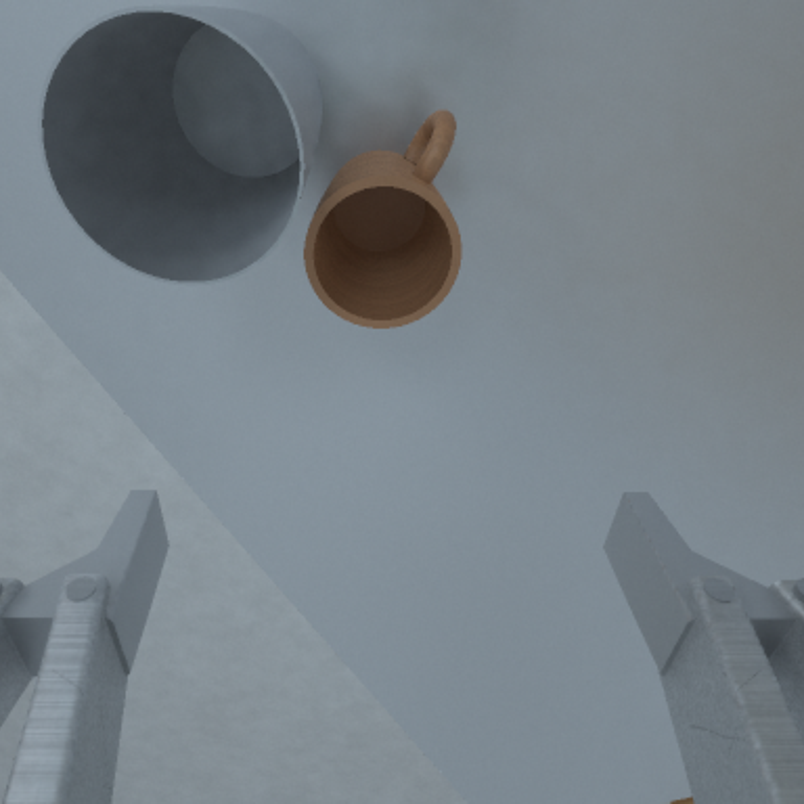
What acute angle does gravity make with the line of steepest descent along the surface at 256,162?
Roughly 90 deg
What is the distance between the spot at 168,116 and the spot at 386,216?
Roughly 13 cm
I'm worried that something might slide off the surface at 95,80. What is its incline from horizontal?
Roughly 90 deg
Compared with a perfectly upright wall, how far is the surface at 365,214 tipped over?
Roughly 90 deg
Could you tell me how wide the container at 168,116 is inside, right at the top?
Roughly 8 cm
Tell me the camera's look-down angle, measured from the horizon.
Roughly 57 deg
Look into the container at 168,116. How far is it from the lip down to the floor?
Roughly 15 cm
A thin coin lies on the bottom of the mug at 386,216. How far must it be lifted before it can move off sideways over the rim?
Roughly 8 cm
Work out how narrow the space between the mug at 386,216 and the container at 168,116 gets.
Roughly 1 cm
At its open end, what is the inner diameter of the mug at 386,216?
Roughly 6 cm
